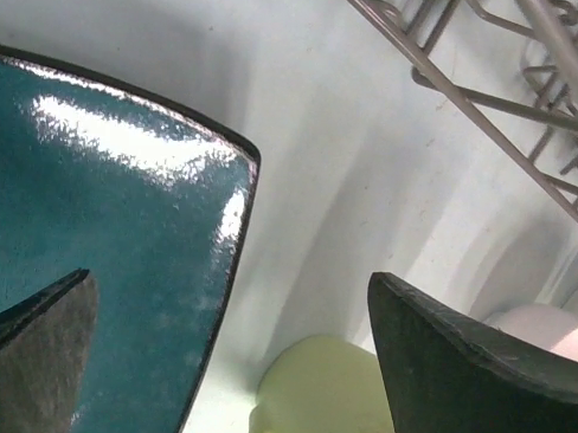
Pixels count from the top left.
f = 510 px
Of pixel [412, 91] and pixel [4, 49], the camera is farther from pixel [412, 91].
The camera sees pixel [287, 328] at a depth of 25.3cm.
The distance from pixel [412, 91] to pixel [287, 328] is 12.5cm.
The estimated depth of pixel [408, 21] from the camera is 21.0cm.
